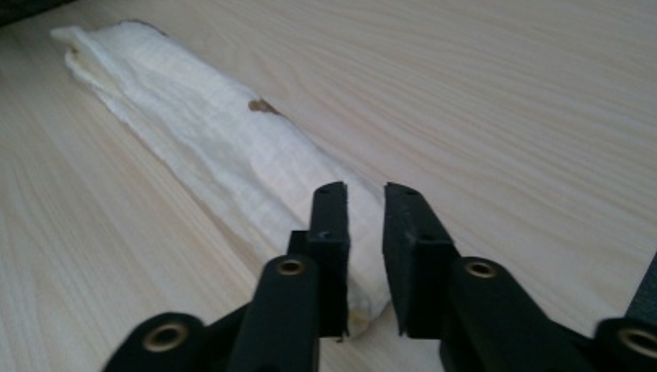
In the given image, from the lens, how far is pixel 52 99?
10.15 inches

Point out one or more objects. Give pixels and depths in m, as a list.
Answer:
- cloth (211, 143): 0.198 m

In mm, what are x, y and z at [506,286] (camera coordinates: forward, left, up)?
(62, -31, -18)

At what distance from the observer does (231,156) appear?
190mm

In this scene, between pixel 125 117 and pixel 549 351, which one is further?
pixel 125 117

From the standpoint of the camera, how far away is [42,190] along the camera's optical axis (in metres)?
0.204

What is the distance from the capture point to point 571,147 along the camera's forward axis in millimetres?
201

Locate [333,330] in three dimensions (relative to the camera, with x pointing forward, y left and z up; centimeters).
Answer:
(7.3, -0.1, -3.0)

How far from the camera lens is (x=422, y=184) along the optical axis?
19.1cm

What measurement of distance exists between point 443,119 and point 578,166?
7.8 cm

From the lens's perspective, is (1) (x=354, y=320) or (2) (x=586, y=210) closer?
(1) (x=354, y=320)

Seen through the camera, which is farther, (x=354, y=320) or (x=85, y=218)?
(x=85, y=218)

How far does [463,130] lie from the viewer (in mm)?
214

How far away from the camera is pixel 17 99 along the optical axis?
0.261 metres

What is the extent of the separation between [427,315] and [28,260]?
200 millimetres

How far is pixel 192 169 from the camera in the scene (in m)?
0.201

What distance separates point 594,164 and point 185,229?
22.3cm

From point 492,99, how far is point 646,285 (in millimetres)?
130
